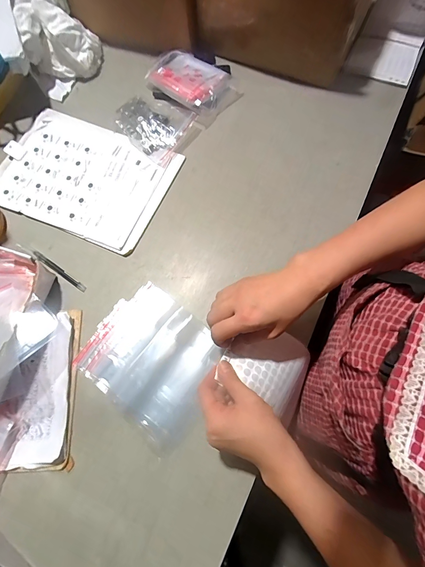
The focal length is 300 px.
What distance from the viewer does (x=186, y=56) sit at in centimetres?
64.1

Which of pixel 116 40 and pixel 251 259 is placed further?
pixel 116 40

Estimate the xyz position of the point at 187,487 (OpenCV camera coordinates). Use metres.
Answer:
(-0.033, 0.274, 0.403)

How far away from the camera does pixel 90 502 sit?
39.6cm

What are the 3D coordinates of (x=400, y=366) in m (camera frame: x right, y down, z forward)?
(0.158, 0.070, 0.253)

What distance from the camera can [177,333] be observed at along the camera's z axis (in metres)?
0.459

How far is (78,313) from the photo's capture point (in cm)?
48.0

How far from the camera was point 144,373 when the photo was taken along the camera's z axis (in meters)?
0.440

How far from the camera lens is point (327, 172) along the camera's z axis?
56.9 centimetres

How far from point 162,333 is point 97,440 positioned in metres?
0.170

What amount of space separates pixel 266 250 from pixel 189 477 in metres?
0.354

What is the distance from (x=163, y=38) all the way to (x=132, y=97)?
7.57 inches

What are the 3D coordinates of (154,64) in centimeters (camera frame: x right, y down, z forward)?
(-12.5, -47.2, 64.7)

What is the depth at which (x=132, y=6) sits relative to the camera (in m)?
0.649

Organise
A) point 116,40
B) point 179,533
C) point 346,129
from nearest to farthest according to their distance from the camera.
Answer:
point 179,533 < point 346,129 < point 116,40

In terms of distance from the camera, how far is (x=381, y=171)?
831mm

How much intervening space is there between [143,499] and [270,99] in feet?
2.395

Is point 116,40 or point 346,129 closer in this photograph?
point 346,129

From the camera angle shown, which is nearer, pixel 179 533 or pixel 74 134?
pixel 179 533

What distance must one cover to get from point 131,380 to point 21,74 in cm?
65.1

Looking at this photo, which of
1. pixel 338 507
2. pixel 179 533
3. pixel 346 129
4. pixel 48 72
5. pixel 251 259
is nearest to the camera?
pixel 338 507

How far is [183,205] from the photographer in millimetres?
543
